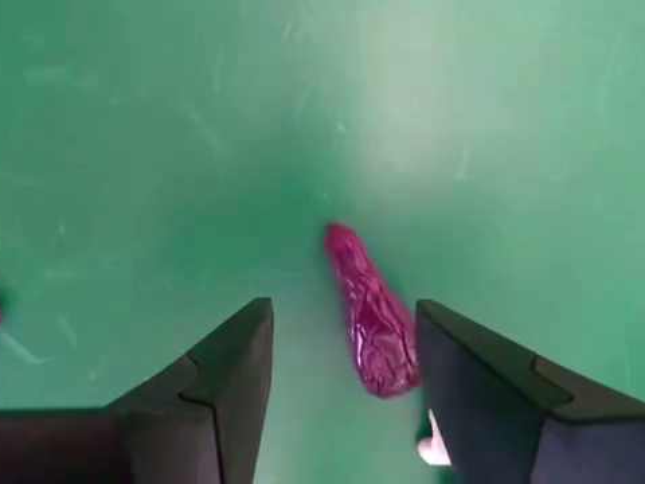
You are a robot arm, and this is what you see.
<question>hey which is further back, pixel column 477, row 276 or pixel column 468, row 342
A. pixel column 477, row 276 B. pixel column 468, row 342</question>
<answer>A.</answer>
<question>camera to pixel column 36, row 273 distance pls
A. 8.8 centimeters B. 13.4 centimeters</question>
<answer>B.</answer>
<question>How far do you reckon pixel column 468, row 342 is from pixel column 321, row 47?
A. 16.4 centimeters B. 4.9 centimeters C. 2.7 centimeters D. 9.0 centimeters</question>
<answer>D.</answer>
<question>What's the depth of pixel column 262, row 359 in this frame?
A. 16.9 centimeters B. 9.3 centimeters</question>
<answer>B.</answer>
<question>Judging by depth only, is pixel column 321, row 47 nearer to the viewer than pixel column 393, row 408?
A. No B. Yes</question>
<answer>B.</answer>
